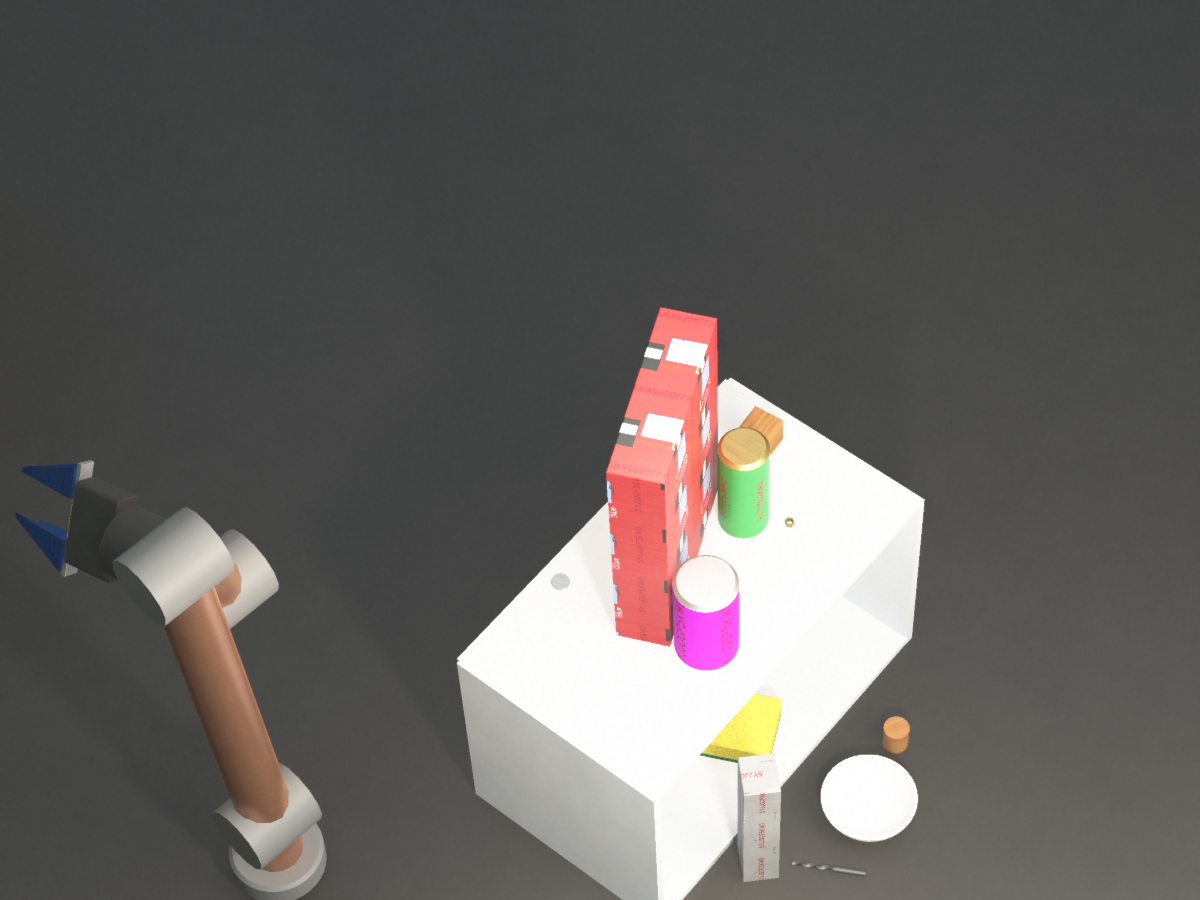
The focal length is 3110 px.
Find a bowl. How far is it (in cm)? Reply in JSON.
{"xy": [869, 798], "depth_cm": 334.9}
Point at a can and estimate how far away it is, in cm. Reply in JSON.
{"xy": [706, 612], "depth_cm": 303.2}
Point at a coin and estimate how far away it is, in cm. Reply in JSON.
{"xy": [560, 581], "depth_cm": 319.4}
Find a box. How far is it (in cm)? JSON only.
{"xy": [758, 817], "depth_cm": 318.5}
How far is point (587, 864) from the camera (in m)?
3.293
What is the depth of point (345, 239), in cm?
381.5
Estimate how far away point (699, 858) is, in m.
3.311
